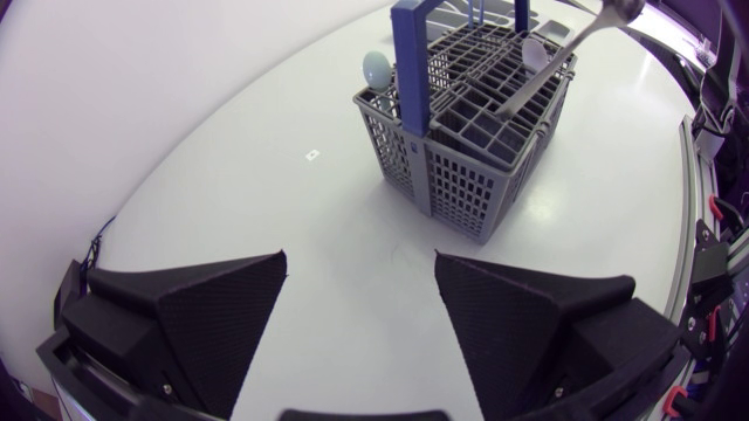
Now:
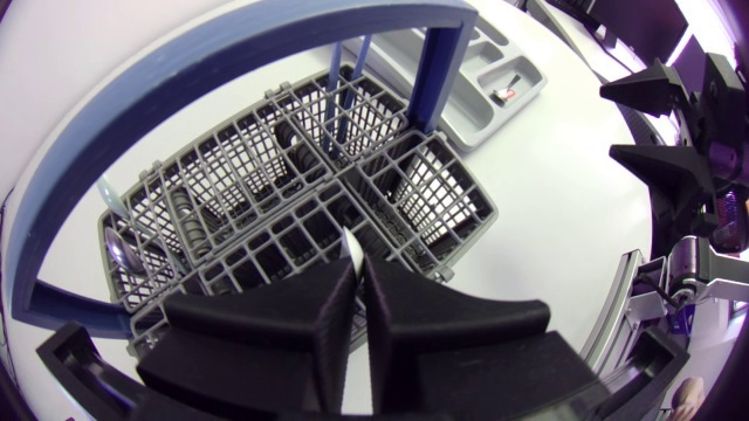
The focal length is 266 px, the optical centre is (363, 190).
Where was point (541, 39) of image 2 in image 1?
[557, 10]
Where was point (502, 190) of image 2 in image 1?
[577, 95]
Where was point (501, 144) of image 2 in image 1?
hidden
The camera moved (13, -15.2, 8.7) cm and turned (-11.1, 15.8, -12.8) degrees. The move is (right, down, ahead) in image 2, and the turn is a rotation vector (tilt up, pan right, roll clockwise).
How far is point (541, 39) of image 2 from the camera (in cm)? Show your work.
Same point in image 1: (557, 10)
Lens distortion: too large to triangulate
Depth by eye ≈ 50.3 cm
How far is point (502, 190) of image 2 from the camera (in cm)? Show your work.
Same point in image 1: (577, 95)
Lens distortion: too large to triangulate
Depth by eye ≈ 28.8 cm
